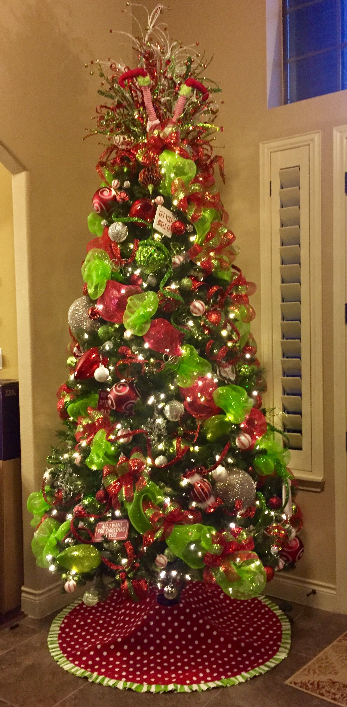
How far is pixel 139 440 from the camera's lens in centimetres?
211

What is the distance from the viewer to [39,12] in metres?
2.55

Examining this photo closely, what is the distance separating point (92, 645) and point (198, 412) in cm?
110

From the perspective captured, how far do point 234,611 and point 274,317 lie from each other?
1.38 meters

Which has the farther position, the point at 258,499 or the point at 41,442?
the point at 41,442

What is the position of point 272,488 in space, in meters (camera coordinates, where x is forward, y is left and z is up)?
(2.30, -0.41, -0.56)

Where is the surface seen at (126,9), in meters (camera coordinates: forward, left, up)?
(3.17, 0.27, 1.97)

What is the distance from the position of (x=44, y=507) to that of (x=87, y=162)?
1723mm

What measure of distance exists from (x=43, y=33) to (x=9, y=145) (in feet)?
1.95

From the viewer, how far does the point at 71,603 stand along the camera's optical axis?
2.72 metres

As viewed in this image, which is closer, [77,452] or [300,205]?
[77,452]

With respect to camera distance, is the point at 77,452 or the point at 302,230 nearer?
the point at 77,452

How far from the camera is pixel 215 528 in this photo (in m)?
2.05

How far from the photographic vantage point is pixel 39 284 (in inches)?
103

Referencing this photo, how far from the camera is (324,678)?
2.05 meters

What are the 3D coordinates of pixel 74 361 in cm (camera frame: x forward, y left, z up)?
(233, 42, -4)

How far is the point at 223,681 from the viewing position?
2027 millimetres

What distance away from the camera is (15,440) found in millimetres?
2695

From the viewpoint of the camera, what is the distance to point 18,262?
2.57 meters

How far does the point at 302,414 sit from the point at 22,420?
4.36ft

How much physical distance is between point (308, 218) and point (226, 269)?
1.93 feet
